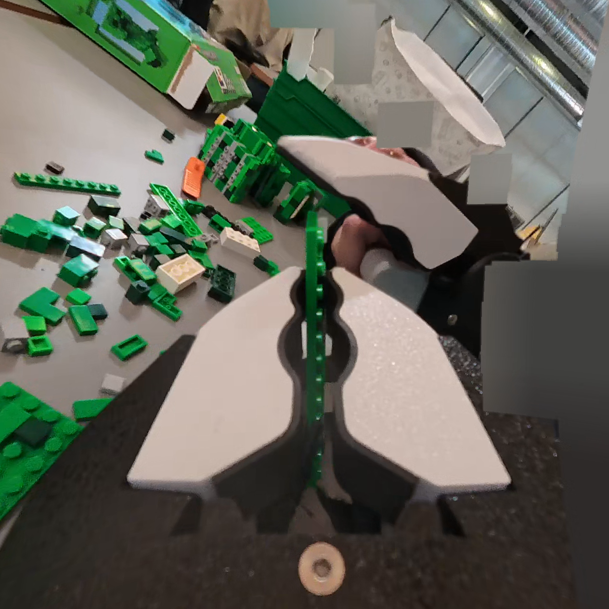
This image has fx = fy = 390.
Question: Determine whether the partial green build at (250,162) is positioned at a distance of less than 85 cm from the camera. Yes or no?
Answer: yes

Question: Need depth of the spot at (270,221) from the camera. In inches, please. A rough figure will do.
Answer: I'd say 17 in.

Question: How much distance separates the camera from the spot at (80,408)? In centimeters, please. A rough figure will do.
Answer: The camera is 15 cm from the spot at (80,408).

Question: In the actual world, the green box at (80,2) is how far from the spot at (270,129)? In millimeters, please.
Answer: 261 mm

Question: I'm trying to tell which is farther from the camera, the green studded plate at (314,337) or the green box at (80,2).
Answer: The green box is further away.

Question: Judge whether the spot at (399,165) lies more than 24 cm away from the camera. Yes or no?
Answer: no

